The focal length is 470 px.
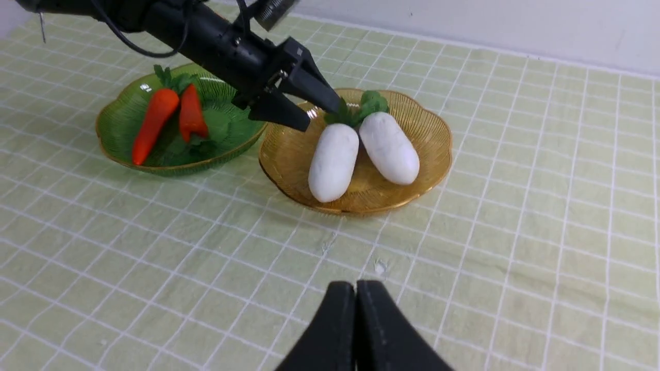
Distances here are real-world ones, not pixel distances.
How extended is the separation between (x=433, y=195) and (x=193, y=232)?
0.296 metres

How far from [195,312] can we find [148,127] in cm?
30.5

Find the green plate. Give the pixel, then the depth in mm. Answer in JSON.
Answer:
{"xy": [119, 116], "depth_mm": 685}

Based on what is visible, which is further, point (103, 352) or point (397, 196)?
point (397, 196)

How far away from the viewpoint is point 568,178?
0.598 m

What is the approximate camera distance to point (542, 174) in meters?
0.604

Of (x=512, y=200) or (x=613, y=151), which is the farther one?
(x=613, y=151)

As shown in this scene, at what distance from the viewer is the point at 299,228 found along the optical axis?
0.556 m

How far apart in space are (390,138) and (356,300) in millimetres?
495

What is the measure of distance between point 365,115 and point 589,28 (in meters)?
0.405

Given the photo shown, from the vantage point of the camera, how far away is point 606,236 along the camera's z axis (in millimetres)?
531

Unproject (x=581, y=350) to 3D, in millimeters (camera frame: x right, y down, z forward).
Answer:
(225, 146, 438)

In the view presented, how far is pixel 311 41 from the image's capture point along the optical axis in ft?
2.849

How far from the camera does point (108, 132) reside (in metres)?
0.654

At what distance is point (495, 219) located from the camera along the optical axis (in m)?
0.553

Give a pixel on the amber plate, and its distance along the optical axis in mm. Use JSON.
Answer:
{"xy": [289, 154], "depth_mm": 630}

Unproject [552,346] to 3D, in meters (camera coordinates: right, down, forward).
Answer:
(0.200, 0.143, 0.442)

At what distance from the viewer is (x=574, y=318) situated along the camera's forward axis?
461mm

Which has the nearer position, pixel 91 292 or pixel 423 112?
pixel 91 292
